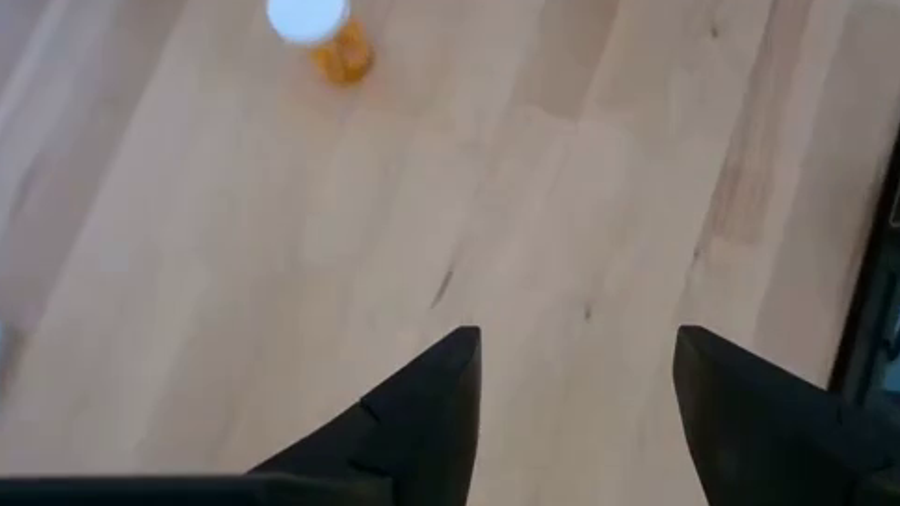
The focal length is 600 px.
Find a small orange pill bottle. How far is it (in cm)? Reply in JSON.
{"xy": [311, 17], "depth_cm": 33.3}
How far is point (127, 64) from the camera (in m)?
0.407
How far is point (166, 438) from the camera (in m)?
0.365
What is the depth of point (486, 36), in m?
0.396
